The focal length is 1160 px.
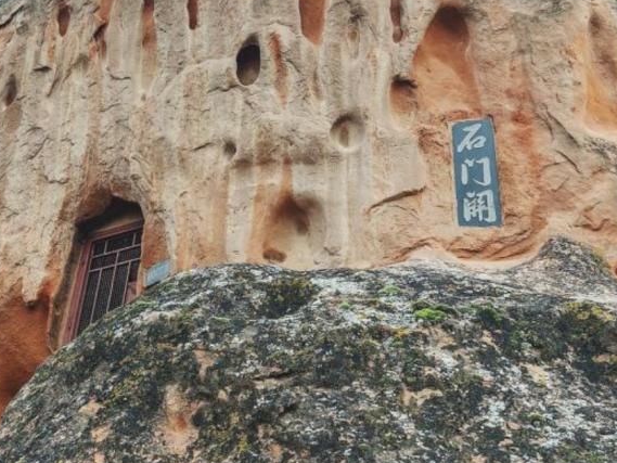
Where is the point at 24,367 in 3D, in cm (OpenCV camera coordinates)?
(-315, 150, 1267)

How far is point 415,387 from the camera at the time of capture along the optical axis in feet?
21.0

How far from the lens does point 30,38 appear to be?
1407 cm

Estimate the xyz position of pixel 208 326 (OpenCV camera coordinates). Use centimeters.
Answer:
(-61, 58, 701)

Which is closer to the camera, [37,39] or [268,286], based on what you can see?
[268,286]

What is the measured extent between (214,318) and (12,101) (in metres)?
7.80

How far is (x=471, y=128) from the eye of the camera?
37.4 feet

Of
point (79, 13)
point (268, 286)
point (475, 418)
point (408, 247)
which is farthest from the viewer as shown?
point (79, 13)

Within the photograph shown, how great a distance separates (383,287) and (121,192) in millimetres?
5340

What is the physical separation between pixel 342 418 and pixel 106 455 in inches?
51.3

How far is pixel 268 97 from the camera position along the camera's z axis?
451 inches

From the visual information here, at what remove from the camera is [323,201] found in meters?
10.9

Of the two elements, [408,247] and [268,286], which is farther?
[408,247]

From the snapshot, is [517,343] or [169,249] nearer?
[517,343]

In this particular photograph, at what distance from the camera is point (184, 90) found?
11.9 meters

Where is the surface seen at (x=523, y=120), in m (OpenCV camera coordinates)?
(2.06, -1.07, 11.37)

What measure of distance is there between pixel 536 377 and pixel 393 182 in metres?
4.70

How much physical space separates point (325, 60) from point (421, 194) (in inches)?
69.2

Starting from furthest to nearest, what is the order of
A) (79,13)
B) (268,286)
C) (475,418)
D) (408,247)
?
(79,13)
(408,247)
(268,286)
(475,418)

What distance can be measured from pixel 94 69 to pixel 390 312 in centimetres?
710

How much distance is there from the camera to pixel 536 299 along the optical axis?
24.2 ft

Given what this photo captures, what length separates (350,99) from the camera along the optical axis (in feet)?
37.5

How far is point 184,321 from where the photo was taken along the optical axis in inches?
279
